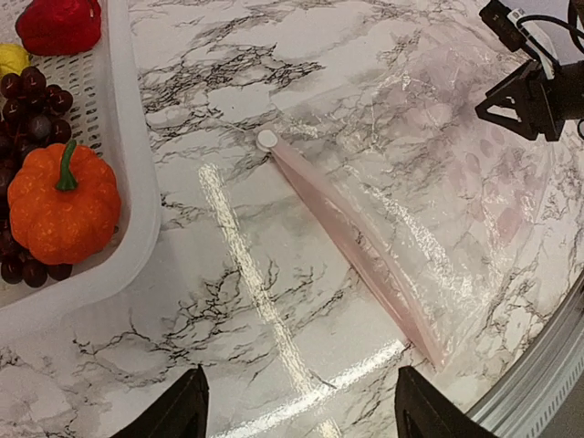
> Suppose a half-photo thumbnail must include the part of the zip-top bag at (447, 173). Which half, left or right, should it show?
right
> To move the zip-top bag at (447, 173) farther from the frame's centre, would a left or right pan of the camera help?
left
